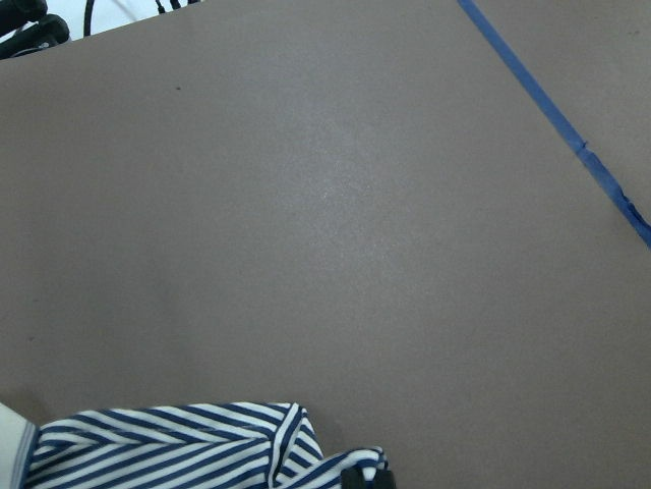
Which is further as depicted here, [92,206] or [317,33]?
[317,33]

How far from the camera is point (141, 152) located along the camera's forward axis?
11.61 inches

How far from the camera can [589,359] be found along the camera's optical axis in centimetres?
22.7

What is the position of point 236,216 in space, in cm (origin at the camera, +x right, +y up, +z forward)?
(-5.2, 1.5, 27.1)

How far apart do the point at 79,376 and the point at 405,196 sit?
197 millimetres

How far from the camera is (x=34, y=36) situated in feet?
1.448

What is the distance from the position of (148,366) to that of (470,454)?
6.26 inches

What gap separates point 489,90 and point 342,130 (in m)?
0.101

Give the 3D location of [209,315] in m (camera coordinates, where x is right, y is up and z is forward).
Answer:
(-0.061, -0.038, 0.246)

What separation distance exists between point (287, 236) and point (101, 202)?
4.50 inches

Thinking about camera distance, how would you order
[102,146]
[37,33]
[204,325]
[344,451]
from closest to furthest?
[344,451] → [204,325] → [102,146] → [37,33]

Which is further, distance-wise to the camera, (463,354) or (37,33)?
(37,33)

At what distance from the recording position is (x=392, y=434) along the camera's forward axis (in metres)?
0.216

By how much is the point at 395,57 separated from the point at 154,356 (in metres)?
0.243

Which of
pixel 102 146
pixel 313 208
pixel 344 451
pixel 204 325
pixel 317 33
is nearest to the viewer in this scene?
pixel 344 451

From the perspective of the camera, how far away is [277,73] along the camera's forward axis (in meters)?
0.320

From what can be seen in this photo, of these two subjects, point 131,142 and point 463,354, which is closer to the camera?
point 463,354

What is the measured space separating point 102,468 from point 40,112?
0.232 meters

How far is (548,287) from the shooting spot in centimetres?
24.4

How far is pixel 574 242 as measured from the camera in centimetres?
25.5

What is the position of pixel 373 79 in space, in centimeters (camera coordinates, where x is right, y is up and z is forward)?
(3.1, 10.9, 31.4)

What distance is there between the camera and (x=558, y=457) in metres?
0.209

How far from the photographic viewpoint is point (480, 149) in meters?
0.285
